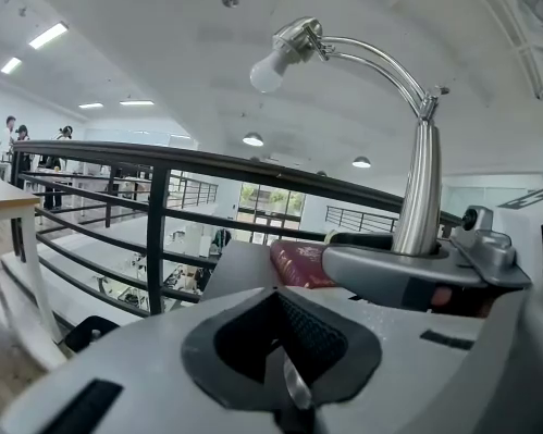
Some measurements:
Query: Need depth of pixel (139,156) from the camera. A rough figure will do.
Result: 0.51 meters.
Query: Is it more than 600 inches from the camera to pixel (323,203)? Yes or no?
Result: No.
